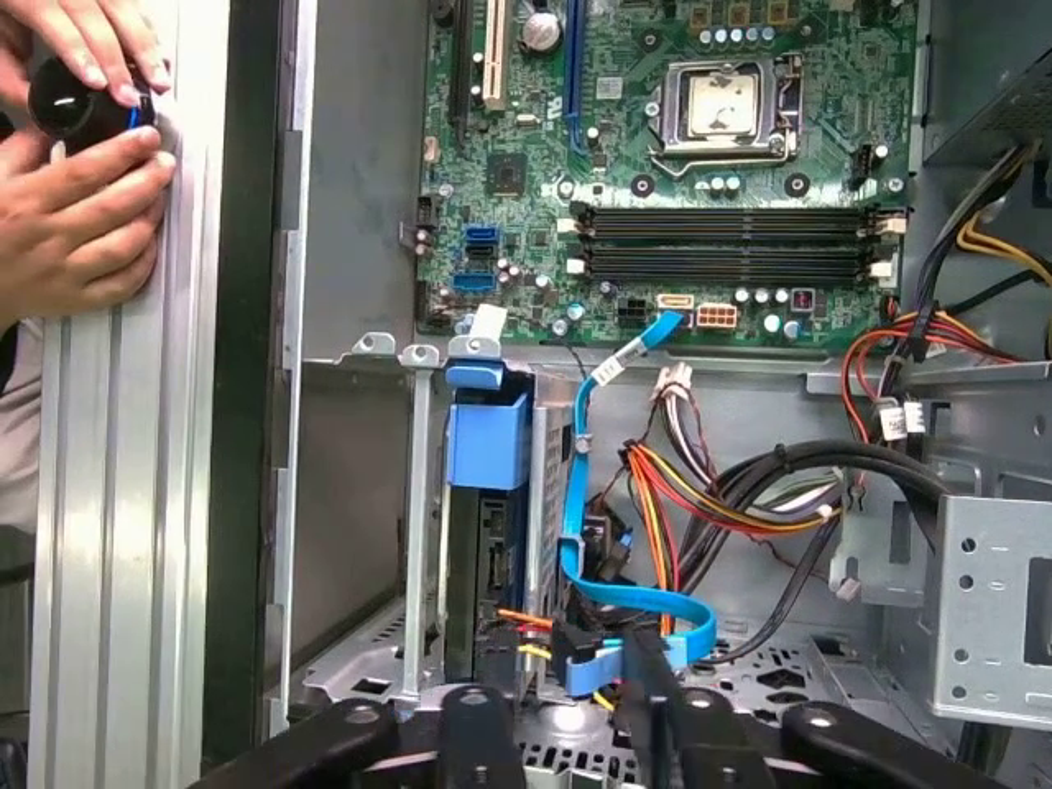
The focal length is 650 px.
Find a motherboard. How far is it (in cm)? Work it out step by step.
Location: (636, 160)
Edge pixels: (423, 167), (907, 176)
Size in pixels = √((907 − 423)² + (176 − 167)²) = 484 px
Actual size ≈ 24.8 cm
Distance = focal length × actual size ÷ size in pixels = 650 × 24.8 ÷ 484 = 33.3 cm
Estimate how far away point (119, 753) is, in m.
0.426
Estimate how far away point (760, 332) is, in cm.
32.7
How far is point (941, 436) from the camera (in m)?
0.263
